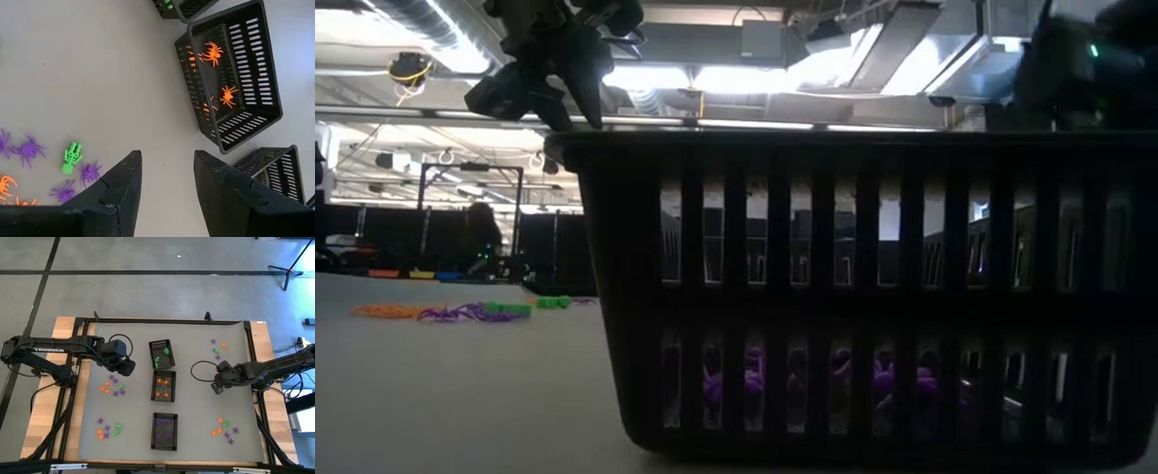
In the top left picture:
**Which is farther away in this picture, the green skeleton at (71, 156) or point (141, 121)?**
point (141, 121)

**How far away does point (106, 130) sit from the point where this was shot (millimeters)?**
265

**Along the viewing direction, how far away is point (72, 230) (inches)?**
1.4

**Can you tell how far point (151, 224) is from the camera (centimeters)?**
31.3

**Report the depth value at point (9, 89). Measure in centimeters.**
21.1

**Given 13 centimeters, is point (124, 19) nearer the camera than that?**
No

